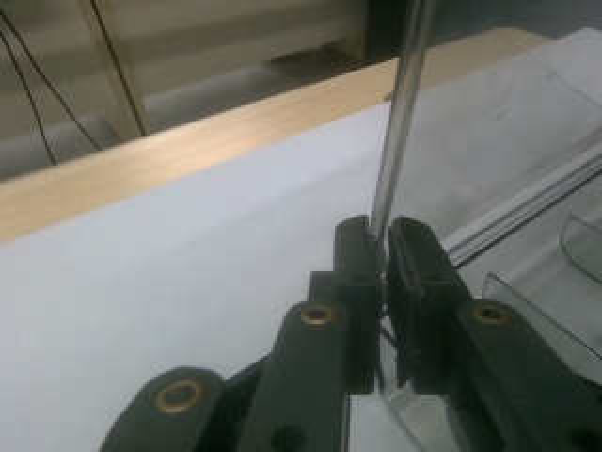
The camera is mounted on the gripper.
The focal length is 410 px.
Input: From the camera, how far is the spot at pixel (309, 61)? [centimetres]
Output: 195.7 cm
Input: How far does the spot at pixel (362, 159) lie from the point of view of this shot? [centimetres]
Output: 26.7 cm
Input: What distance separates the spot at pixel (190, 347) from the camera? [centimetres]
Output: 17.6 cm
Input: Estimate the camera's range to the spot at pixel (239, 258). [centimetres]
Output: 21.1 cm
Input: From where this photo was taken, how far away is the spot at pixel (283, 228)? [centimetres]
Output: 22.5 cm
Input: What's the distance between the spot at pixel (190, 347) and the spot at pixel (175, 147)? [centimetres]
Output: 20.0 cm
